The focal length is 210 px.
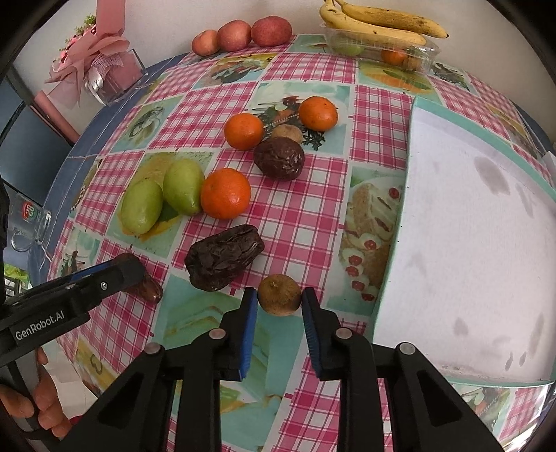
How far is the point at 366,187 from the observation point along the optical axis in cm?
15.3

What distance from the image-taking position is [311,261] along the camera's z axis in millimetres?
142

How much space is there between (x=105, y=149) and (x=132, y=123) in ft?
0.232

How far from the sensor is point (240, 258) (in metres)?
0.129

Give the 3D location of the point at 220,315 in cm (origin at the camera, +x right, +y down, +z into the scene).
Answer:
(-3.9, 5.4, 13.9)

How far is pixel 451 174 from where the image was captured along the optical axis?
138 millimetres

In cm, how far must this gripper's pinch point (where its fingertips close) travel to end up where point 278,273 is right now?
1.9

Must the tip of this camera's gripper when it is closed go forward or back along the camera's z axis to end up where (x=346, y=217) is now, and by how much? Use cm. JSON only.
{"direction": "forward", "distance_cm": 1.9}

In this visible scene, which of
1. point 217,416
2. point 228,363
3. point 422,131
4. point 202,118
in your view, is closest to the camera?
point 217,416

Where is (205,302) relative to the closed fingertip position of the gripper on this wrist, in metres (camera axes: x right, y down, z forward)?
(-0.053, 0.009, 0.015)

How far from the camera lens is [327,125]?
0.540 feet

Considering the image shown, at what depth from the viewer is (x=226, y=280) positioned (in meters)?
0.128

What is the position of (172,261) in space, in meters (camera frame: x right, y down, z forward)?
(-0.086, 0.018, 0.160)

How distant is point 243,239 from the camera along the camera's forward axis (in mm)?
134

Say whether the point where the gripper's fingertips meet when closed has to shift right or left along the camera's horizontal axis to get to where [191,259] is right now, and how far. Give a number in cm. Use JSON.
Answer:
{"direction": "left", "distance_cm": 5.4}

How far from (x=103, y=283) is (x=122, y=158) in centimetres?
22.6

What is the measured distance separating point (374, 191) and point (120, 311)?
246mm

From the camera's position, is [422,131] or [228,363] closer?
[228,363]

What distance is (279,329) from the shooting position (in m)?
0.131

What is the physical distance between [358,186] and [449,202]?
82 millimetres

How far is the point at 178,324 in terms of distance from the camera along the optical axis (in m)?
0.141

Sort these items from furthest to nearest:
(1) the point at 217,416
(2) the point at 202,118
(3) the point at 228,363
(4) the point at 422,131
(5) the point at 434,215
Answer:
(2) the point at 202,118, (4) the point at 422,131, (5) the point at 434,215, (3) the point at 228,363, (1) the point at 217,416

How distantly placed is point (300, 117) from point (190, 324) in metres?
0.195

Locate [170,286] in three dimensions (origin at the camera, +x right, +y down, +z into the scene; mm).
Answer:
(-85, 38, 153)

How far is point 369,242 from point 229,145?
156mm

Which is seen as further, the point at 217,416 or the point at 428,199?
the point at 428,199
